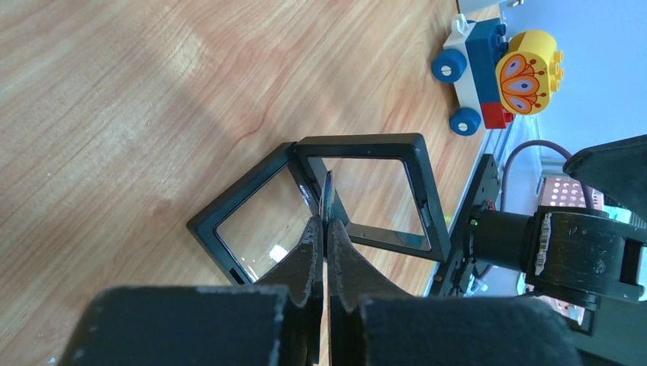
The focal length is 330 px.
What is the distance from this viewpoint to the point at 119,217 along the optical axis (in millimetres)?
127

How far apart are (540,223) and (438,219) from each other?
0.234m

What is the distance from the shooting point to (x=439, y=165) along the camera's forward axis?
1.063ft

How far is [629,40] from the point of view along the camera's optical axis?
0.427 m

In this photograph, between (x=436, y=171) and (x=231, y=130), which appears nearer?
(x=231, y=130)

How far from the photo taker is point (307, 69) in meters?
0.188

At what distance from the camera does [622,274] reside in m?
0.285

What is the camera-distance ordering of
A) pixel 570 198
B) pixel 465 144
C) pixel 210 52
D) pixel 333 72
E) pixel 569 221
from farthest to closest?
pixel 570 198
pixel 465 144
pixel 569 221
pixel 333 72
pixel 210 52

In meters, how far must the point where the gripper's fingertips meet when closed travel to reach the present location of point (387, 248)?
0.049

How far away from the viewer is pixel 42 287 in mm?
112

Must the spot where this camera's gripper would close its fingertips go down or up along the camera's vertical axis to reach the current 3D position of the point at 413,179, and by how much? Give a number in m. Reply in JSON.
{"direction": "up", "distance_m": 0.020}

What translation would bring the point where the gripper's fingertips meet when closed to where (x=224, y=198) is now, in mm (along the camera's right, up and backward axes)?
(-48, 12, -6)

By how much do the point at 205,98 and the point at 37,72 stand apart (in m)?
0.057

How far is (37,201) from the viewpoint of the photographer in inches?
4.28

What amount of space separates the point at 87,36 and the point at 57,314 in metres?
0.099

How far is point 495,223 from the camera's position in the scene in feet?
1.164

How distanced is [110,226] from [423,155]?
0.126m

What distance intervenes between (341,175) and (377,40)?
100 mm

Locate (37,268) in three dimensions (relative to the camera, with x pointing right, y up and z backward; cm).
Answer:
(-9.9, -2.8, -11.1)

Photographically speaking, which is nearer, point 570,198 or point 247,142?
point 247,142

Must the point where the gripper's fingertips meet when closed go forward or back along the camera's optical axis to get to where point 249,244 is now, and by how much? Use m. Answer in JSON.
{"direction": "forward", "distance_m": 0.023}

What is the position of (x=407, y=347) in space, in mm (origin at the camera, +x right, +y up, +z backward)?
(7, -15, -31)

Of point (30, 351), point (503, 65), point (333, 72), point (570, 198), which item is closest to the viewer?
point (30, 351)

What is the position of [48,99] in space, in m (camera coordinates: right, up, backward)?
(-0.093, 0.029, -0.108)

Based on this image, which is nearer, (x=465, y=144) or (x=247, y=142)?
(x=247, y=142)

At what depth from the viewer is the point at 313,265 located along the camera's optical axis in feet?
0.302

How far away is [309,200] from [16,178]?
0.126 m
